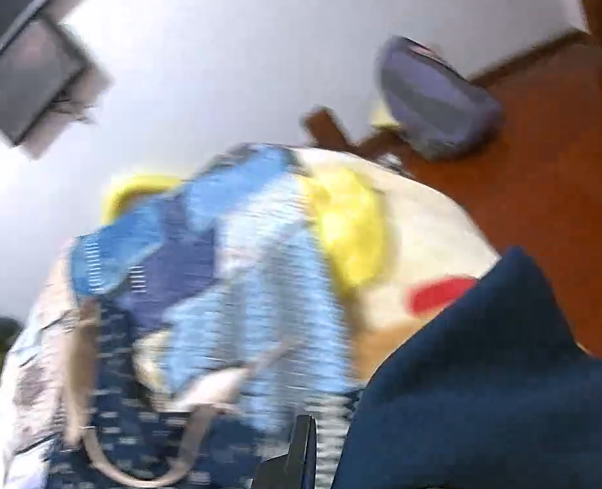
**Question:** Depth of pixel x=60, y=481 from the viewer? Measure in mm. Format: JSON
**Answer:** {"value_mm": 364}

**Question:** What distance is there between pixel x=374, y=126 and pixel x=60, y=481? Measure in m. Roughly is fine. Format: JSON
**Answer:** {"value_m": 1.42}

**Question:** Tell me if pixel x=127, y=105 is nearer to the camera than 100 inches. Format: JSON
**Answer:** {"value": true}

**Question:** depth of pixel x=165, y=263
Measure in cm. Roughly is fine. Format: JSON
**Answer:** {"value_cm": 57}

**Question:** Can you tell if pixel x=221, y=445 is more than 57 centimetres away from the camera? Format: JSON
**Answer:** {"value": false}

